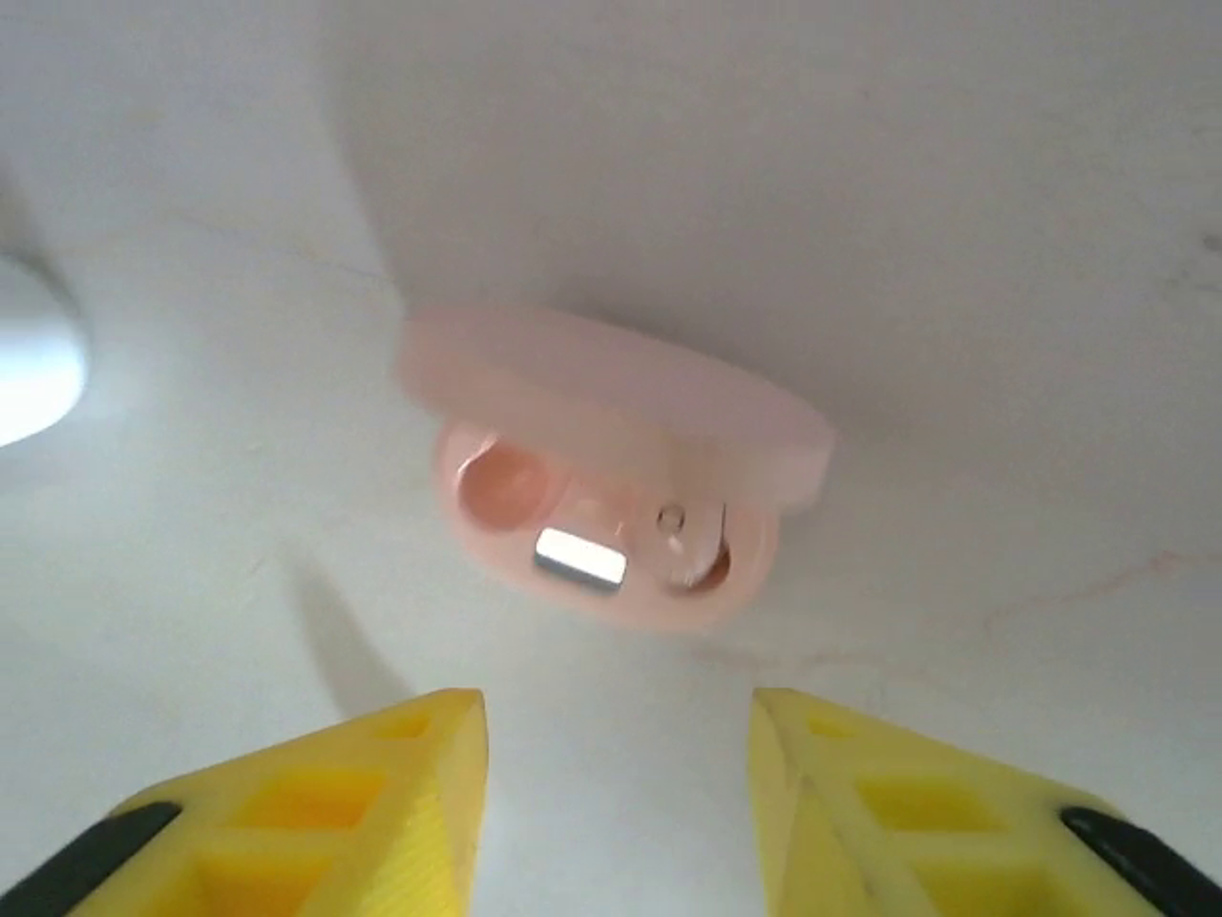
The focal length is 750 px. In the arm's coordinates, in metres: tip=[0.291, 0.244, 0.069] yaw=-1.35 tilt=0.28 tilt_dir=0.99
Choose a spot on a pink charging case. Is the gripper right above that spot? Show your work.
Pink charging case: pixel (621, 469)
Spot straight below the gripper: (657, 607)
Error right in the picture ≈ 0.000 m
Error up in the picture ≈ 0.034 m
Picture right, in the arm's axes = (cos(yaw), sin(yaw)) = (cos(-1.35), sin(-1.35)) = (0.219, -0.976)
Picture up, in the arm's axes = (-sin(yaw), cos(yaw)) = (0.976, 0.219)
Move = error right × picture right + error up × picture up = 0.000 × (0.219, -0.976) + 0.034 × (0.976, 0.219) = (0.033, 0.007) m
New position = tip + move = (0.291, 0.244) + (0.033, 0.007) = (0.324, 0.251) m
Distance to move = √(0.033² + 0.007²) = 0.034 m
Lined up (within 0.02 m)? 0.034 ≥ 0.02, so no
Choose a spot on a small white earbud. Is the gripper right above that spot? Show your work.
Small white earbud: pixel (676, 535)
Spot straight below the gripper: (657, 607)
Error right in the picture ≈ 0.004 m
Error up in the picture ≈ 0.014 m
Picture right, in the arm's axes = (cos(yaw), sin(yaw)) = (cos(-1.35), sin(-1.35)) = (0.219, -0.976)
Picture up, in the arm's axes = (-sin(yaw), cos(yaw)) = (0.976, 0.219)
Move = error right × picture right + error up × picture up = 0.004 × (0.219, -0.976) + 0.014 × (0.976, 0.219) = (0.015, -0.001) m
New position = tip + move = (0.291, 0.244) + (0.015, -0.001) = (0.306, 0.243) m
Distance to move = √(0.015² + (-0.001)²) = 0.015 m
Lined up (within 0.02 m)? 0.015 < 0.02, so yes
